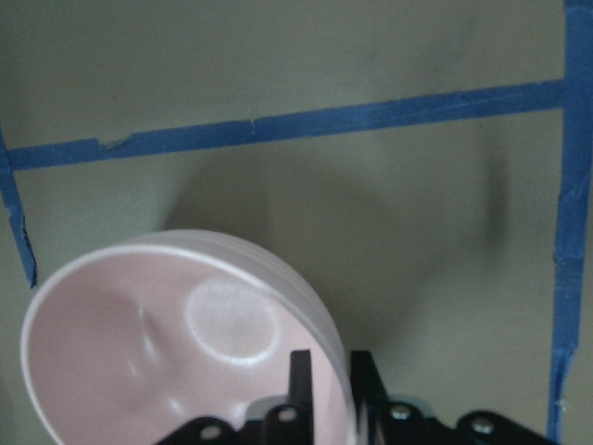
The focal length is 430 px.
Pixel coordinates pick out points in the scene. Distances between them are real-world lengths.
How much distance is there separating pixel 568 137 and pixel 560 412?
0.116 m

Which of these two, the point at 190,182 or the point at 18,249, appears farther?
the point at 18,249

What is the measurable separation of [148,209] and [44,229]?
0.188ft

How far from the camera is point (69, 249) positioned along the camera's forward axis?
0.206 meters

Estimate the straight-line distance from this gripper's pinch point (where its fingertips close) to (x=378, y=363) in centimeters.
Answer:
4.0

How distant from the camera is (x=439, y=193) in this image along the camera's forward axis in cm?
16.5

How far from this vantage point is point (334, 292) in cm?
18.6

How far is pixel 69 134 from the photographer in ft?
0.618

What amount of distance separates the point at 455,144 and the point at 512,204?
0.104 ft

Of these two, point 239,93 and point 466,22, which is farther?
point 239,93

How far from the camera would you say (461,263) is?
17.2 cm

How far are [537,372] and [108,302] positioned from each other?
17.8 cm

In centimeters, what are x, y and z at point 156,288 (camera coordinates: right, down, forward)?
(-6.0, 2.7, 18.1)

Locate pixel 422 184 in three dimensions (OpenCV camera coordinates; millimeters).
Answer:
(48, -15, 165)

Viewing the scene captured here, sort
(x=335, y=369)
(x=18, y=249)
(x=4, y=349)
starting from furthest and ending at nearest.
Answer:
(x=4, y=349), (x=18, y=249), (x=335, y=369)

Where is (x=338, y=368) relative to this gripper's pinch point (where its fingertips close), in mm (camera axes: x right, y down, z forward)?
(1, -13, -26)

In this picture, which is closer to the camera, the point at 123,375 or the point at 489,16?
the point at 489,16

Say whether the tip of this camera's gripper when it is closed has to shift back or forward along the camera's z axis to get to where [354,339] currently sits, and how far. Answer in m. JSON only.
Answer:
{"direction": "forward", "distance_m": 0.030}

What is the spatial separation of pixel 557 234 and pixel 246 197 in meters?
0.121

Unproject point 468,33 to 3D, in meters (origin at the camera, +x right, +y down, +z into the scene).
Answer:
(0.059, -0.066, 0.148)

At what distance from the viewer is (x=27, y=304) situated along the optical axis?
0.728 feet

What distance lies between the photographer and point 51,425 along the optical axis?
0.517 feet

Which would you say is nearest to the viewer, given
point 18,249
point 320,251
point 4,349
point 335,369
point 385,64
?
point 335,369

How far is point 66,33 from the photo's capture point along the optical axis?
0.576ft

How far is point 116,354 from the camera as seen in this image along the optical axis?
0.592 feet

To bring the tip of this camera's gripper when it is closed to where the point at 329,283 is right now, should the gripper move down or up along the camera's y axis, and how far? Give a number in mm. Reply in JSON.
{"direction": "up", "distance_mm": 32}

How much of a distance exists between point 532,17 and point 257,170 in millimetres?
111
